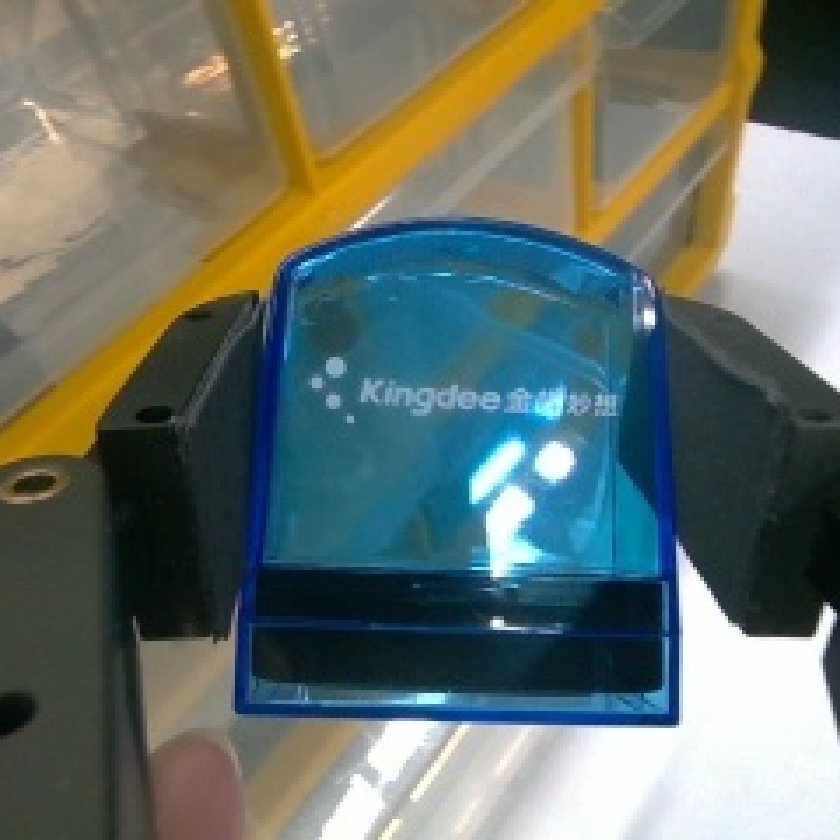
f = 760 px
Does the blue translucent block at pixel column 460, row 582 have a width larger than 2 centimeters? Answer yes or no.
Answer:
yes
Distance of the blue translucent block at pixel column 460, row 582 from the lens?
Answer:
3.7 inches
